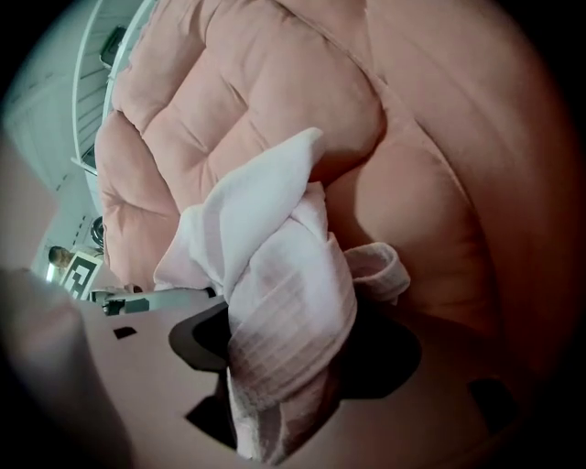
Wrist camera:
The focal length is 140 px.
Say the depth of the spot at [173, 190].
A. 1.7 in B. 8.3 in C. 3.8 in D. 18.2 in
B. 8.3 in
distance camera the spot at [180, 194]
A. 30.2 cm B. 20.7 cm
B. 20.7 cm
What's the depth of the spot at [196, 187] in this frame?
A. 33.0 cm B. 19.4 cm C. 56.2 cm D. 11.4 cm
B. 19.4 cm
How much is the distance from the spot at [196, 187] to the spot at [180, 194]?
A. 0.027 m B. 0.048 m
B. 0.048 m
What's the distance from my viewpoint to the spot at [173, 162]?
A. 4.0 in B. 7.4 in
B. 7.4 in
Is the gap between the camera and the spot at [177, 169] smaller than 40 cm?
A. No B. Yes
B. Yes
